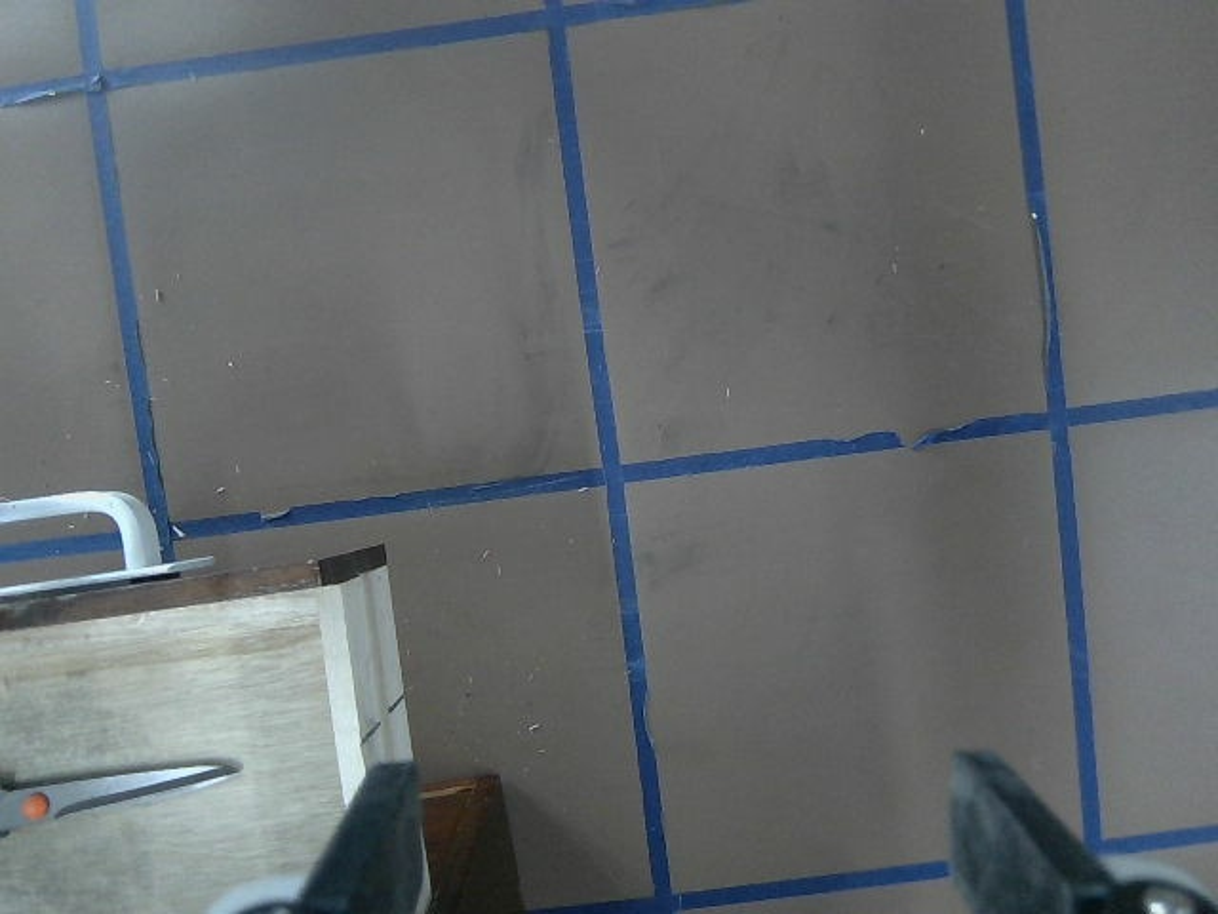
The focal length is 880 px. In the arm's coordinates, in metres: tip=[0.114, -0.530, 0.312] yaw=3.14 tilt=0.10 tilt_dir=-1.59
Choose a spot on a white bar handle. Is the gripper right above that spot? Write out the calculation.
White bar handle: at (141, 547)
Where the gripper would land: (640, 566)
Offset right in the picture ≈ -0.226 m
Offset up in the picture ≈ 0.023 m
Picture right, in the arm's axes = (cos(yaw), sin(yaw)) = (cos(3.14), sin(3.14)) = (-1.000, 0.002)
Picture up, in the arm's axes = (-sin(yaw), cos(yaw)) = (-0.002, -1.000)
Move = offset right × picture right + offset up × picture up = -0.226 × (-1.000, 0.002) + 0.023 × (-0.002, -1.000) = (0.226, -0.023) m
Goal = tip + move = (0.114, -0.530) + (0.226, -0.023) = (0.340, -0.553) m
Distance to move = √(0.226² + (-0.023)²) = 0.227 m
Lined up (within 0.02 m)? 0.227 ≥ 0.02, so no
